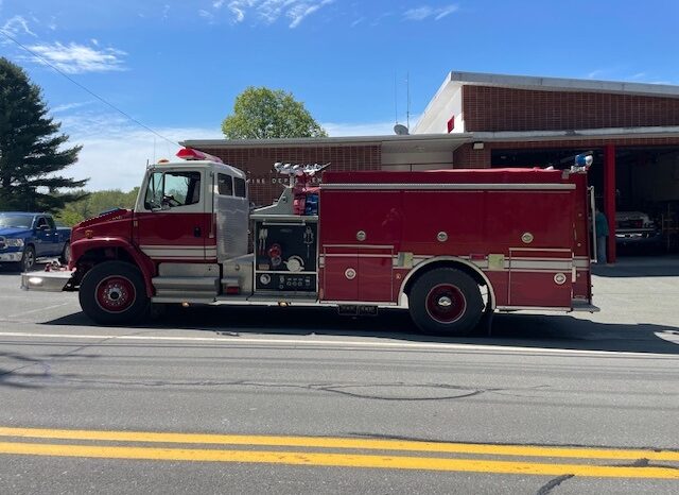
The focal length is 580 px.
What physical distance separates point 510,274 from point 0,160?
133 feet

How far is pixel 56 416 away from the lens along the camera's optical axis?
14.9 feet

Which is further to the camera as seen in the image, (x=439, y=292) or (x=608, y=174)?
(x=608, y=174)

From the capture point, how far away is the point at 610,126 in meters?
17.0

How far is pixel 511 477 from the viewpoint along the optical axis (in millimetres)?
3574

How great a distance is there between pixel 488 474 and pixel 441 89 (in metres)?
16.2

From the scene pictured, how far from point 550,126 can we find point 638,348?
10.8 metres

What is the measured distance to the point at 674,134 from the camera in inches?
636

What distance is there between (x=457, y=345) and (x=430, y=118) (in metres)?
17.4

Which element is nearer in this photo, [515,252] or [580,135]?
[515,252]

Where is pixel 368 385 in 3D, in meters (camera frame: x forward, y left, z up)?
(5.54, -0.28, -1.32)

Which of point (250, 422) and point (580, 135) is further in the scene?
point (580, 135)

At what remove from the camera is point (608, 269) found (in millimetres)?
16328

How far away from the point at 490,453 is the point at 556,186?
495 cm

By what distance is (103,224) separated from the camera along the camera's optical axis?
8.79m

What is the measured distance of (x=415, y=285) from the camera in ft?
26.9

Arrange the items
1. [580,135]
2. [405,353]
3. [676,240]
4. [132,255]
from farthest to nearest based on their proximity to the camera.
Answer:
[676,240], [580,135], [132,255], [405,353]

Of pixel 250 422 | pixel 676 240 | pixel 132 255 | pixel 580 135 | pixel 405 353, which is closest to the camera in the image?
pixel 250 422

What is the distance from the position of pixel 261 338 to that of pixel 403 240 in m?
2.41

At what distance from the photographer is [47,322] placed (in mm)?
8953

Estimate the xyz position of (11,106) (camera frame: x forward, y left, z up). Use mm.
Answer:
(38906, 22206, 9506)

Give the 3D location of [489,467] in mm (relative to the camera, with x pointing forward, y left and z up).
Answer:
(3705, -967, -1418)

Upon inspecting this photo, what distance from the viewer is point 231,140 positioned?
1722 centimetres
